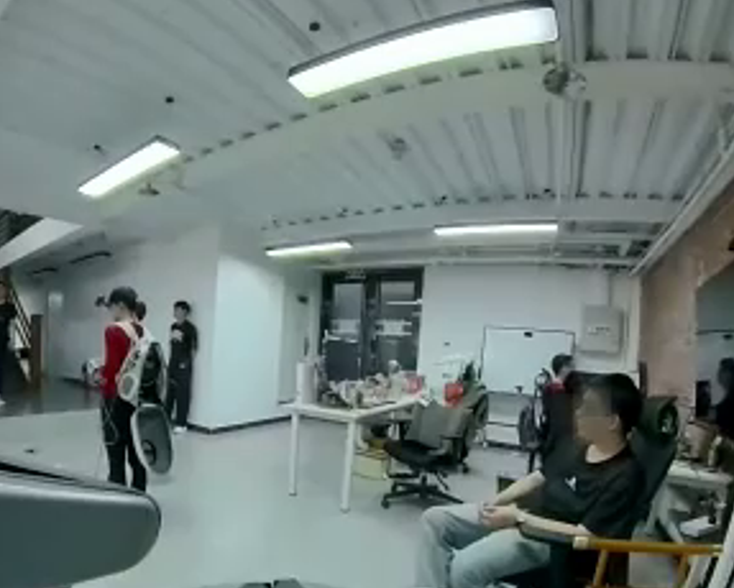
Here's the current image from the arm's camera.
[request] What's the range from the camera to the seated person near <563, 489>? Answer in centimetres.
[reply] around 144.4 cm
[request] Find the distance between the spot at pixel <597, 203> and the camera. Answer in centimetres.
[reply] around 406.0 cm
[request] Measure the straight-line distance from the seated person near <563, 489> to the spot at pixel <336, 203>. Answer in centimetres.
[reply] around 403.0 cm
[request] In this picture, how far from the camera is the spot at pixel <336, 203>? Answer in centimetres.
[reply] around 481.8 cm
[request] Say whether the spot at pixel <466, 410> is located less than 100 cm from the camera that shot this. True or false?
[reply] false
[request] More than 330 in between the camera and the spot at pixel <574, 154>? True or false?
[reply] false
